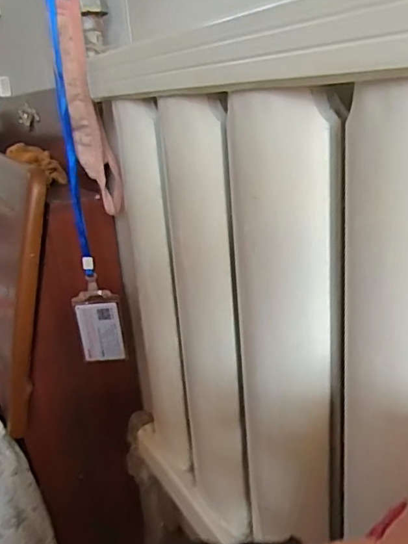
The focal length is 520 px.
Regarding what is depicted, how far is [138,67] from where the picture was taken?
1.406 feet

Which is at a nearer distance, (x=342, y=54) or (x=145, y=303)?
(x=342, y=54)

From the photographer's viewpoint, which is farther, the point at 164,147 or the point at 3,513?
the point at 3,513

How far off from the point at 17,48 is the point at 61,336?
0.77 m

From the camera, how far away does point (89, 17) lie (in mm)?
553

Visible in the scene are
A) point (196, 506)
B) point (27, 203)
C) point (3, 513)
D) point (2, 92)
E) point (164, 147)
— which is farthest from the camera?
point (2, 92)

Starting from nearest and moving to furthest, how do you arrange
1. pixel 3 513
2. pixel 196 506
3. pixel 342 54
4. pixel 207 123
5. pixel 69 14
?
pixel 342 54 < pixel 207 123 < pixel 69 14 < pixel 196 506 < pixel 3 513

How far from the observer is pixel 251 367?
1.389 feet

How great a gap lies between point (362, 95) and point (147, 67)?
0.22 meters

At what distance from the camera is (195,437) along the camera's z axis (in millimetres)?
565

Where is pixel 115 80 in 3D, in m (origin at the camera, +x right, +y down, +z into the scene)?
(-0.084, -0.181, 0.487)

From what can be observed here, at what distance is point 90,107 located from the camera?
0.57 m

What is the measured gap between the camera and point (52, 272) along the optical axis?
0.71m

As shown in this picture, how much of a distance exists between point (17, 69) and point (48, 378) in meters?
0.80

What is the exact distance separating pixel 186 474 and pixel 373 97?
1.573 feet

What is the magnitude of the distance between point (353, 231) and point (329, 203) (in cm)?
2.2

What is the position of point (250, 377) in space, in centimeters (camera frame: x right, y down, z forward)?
(3.8, 8.6, 42.9)

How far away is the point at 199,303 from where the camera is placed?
474 mm

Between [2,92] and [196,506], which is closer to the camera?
[196,506]

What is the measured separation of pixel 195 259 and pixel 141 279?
0.15m

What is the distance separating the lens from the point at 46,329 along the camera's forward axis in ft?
2.40

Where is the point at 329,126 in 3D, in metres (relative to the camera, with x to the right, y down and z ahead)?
(0.069, -0.080, 0.288)

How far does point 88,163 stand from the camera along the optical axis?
618 millimetres
